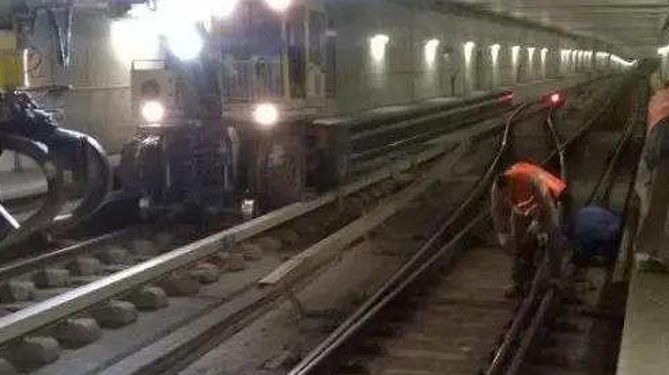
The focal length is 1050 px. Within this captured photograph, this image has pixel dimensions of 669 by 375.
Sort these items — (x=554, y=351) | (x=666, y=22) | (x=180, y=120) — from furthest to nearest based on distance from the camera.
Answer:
(x=666, y=22) > (x=180, y=120) > (x=554, y=351)

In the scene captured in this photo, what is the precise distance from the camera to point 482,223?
1368 cm

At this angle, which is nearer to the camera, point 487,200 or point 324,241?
point 324,241

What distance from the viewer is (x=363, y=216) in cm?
1371

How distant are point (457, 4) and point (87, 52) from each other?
59.4ft

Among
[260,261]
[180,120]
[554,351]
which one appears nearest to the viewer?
[554,351]

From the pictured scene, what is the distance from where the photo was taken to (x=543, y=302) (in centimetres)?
930

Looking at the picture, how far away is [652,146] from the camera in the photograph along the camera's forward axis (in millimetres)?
9451

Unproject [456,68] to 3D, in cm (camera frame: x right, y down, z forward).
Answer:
(387, -378, 3336)

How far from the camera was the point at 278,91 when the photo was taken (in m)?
15.2

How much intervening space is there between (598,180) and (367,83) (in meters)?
9.45

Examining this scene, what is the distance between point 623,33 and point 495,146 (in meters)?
34.4

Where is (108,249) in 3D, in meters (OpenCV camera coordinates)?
(-2.43, 0.67, 11.52)

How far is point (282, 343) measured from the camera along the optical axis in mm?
8816

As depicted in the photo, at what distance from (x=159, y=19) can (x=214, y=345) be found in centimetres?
809

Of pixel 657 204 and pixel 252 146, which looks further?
pixel 252 146

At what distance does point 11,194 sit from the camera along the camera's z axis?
11.8 m

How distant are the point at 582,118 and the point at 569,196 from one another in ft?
26.0

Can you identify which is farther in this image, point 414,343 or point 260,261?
point 260,261

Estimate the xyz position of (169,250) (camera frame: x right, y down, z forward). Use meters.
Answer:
(-1.88, 0.73, 12.19)

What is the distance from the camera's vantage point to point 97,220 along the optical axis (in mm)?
13929

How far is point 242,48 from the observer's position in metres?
15.3

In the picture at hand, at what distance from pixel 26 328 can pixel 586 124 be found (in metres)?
15.4
